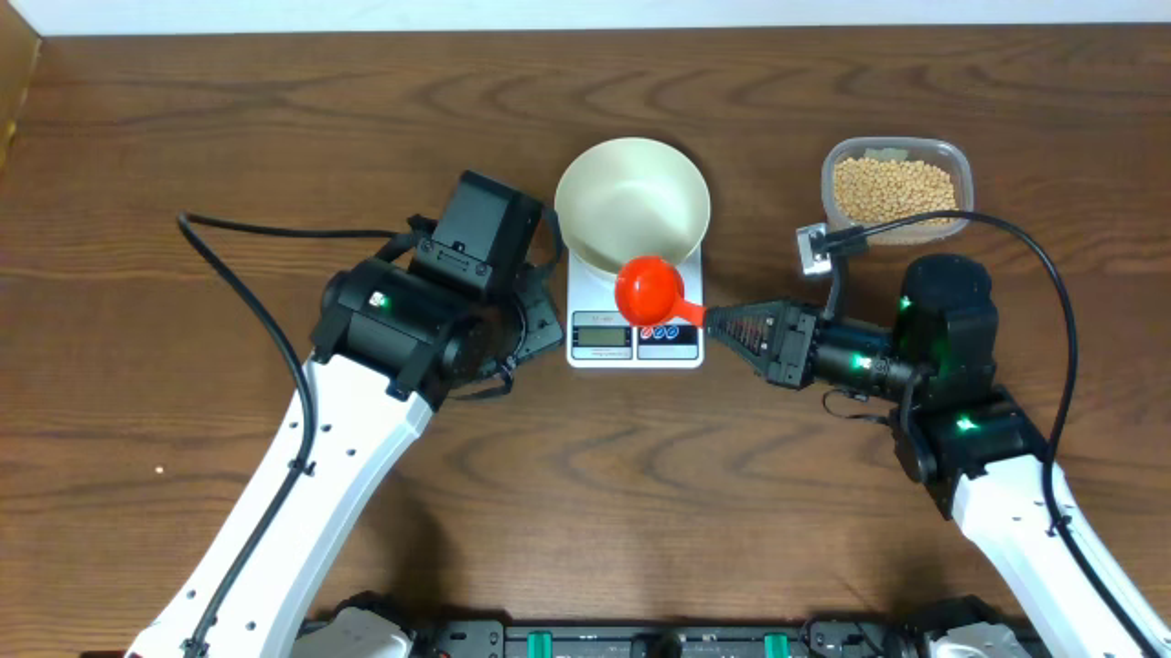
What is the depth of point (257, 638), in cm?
39.7
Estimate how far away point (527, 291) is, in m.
0.62
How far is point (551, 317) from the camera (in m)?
0.62
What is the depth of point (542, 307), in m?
0.62
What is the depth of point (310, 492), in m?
0.42
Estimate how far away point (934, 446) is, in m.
0.58
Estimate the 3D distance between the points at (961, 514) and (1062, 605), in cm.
9.4
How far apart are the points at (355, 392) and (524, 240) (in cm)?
15.3
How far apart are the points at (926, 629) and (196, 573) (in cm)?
55.3
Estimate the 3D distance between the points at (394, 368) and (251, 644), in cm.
14.8
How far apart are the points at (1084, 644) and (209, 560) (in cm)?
46.5
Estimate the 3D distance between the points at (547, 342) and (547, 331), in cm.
0.8
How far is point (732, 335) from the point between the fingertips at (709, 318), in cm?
2.8
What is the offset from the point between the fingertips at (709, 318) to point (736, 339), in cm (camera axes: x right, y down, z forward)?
2.0, 1.7, -1.9
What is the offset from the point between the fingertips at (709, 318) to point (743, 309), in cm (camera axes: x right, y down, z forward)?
2.6, -0.7, -2.3
